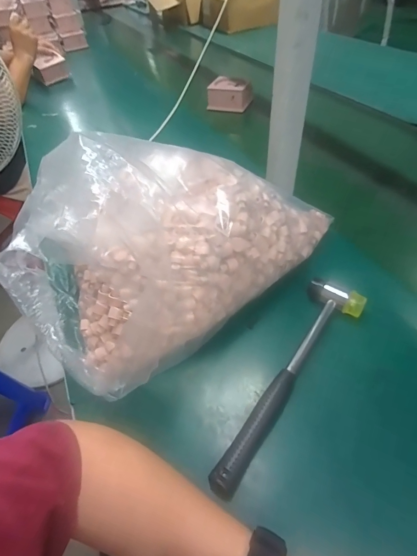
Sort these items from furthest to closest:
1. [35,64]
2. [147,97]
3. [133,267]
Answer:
[147,97], [35,64], [133,267]

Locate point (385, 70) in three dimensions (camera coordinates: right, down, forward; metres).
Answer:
(0.430, -0.505, 0.782)

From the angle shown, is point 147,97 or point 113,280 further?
point 147,97

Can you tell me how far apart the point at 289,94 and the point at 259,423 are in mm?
437

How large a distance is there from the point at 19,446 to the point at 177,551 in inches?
5.51

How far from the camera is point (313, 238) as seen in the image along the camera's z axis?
1.549ft

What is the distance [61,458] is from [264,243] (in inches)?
11.35

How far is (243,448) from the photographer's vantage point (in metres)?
0.308

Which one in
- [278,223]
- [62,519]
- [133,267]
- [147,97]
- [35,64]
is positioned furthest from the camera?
[147,97]

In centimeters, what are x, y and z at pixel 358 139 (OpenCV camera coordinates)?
(38.7, -35.6, 82.9)

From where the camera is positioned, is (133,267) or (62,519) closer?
(62,519)

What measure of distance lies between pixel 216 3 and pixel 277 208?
5.444ft

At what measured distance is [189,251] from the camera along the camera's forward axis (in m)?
0.346

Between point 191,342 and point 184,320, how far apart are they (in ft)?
0.101

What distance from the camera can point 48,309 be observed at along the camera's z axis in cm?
38.8

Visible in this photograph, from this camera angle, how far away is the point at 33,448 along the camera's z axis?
23.5cm

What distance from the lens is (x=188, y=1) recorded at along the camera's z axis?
1585 mm

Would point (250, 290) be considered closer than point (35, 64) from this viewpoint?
Yes

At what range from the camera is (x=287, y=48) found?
0.417 meters

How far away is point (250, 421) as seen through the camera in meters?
0.323

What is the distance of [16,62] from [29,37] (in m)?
0.091

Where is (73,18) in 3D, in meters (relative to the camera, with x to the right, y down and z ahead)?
(-0.647, -1.247, 1.544)

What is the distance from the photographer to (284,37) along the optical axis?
1.348 ft
